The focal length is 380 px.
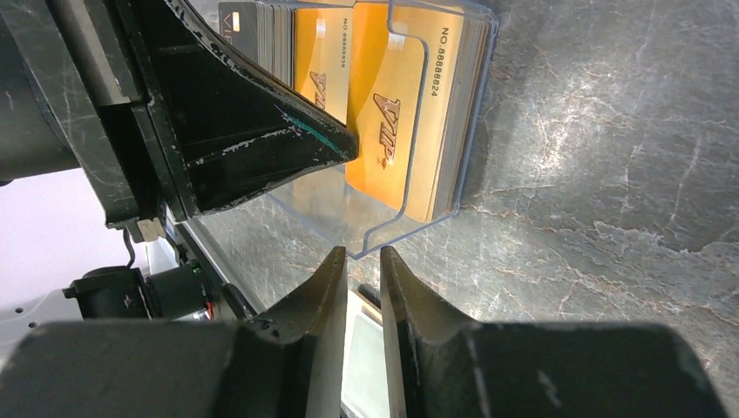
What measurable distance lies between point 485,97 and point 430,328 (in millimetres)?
118

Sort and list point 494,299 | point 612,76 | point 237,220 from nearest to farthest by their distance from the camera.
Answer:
point 612,76 < point 494,299 < point 237,220

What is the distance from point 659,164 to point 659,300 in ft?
0.154

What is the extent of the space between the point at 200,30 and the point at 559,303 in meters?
0.168

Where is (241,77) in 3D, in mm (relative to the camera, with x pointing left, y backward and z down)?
(47, -141, -50)

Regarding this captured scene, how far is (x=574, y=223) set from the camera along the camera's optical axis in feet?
0.470

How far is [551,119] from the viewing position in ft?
0.463

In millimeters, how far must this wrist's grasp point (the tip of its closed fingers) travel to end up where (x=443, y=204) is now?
47

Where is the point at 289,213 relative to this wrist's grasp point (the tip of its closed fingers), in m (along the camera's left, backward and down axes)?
(0.061, -0.153, -0.014)

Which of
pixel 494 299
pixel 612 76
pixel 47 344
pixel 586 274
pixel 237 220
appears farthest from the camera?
pixel 237 220

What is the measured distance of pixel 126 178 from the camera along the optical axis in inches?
4.82

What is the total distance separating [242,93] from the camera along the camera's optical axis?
14.5 centimetres

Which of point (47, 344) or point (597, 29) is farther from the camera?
point (597, 29)

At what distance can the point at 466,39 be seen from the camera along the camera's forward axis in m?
0.138

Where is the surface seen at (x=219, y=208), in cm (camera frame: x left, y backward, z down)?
(6.0, -15.2, -0.1)

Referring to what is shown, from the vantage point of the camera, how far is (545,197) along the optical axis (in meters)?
0.149

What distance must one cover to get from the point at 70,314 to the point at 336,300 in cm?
41.1

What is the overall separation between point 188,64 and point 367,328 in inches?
7.62

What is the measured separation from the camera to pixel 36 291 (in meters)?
0.643

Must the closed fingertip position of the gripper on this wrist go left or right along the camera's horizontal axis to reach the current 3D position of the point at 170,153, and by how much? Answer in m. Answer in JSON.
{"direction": "left", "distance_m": 0.068}

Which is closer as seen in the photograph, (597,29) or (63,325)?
(63,325)

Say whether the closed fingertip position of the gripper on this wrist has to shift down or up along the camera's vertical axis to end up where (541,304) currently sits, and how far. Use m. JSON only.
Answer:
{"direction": "down", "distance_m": 0.023}

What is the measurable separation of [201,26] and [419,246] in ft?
0.464

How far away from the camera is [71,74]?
10.1cm

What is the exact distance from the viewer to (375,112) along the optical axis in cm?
17.2

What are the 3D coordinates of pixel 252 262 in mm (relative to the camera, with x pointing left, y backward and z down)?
(117, -381, 53)
